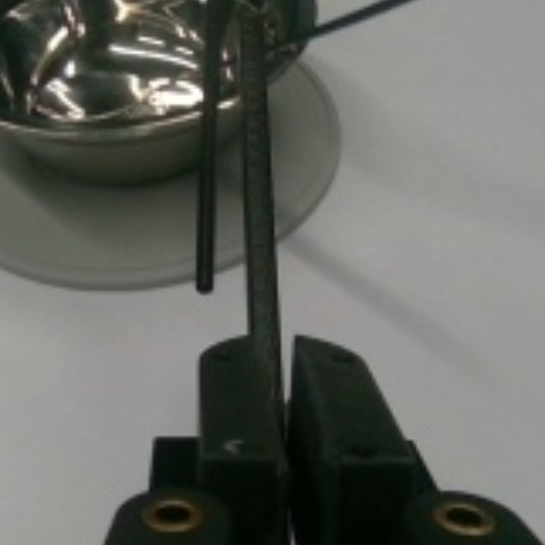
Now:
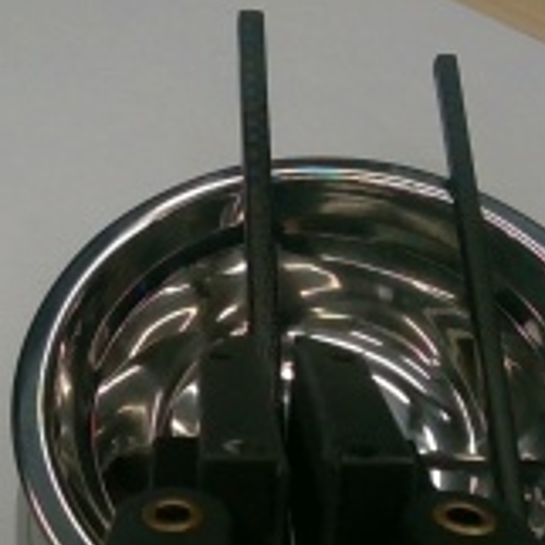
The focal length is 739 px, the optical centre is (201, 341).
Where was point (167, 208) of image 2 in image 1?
out of view
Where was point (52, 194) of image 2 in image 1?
out of view
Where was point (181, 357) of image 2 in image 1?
[39, 53]
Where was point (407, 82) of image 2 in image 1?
out of view
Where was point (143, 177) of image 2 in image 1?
out of view
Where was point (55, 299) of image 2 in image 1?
out of view
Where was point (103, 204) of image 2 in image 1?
out of view
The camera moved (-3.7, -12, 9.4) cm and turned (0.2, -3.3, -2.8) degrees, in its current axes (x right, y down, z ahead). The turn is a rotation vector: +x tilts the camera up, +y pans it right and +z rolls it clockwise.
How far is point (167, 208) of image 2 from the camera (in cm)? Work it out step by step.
Match in image 1: out of view, so can't triangulate
Depth ≈ 19.5 cm
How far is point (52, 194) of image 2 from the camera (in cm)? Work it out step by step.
Match in image 1: out of view, so can't triangulate
Depth ≈ 27.6 cm
